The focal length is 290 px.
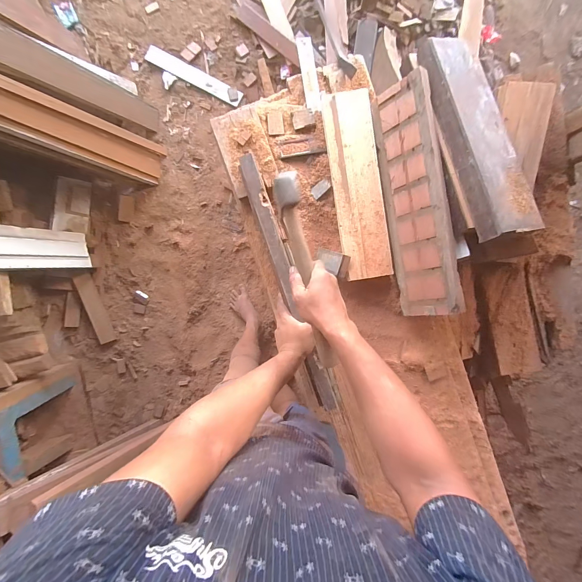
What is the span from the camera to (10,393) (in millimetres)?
1072

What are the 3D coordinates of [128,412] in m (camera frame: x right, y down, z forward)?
(-0.792, 0.590, 1.409)

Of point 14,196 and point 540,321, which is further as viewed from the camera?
point 14,196

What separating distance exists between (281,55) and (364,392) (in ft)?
4.728

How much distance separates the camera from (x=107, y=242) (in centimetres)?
132.1

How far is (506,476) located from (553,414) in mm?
406

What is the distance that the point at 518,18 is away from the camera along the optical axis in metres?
1.357

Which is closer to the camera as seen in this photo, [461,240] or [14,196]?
[461,240]

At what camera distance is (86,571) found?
0.592 feet

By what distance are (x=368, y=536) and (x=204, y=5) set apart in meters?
1.844

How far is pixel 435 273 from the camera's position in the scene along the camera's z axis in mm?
630

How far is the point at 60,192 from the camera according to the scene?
1.284m

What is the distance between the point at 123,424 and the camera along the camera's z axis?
4.614 feet

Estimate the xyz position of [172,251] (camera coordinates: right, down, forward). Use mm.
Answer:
(-548, -185, 1342)

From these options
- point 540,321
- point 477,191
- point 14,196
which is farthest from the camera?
point 14,196

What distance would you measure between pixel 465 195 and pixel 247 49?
121.4 cm

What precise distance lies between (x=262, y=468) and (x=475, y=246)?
0.685 meters

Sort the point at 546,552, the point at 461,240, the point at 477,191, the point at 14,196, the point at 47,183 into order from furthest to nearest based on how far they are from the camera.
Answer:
the point at 546,552, the point at 47,183, the point at 14,196, the point at 461,240, the point at 477,191

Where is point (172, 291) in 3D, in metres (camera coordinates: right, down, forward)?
(-0.564, 0.004, 1.377)

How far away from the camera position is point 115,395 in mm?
1367

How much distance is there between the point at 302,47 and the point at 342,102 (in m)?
0.204

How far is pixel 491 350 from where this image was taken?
81.8 centimetres

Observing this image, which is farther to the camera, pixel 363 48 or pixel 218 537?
pixel 363 48
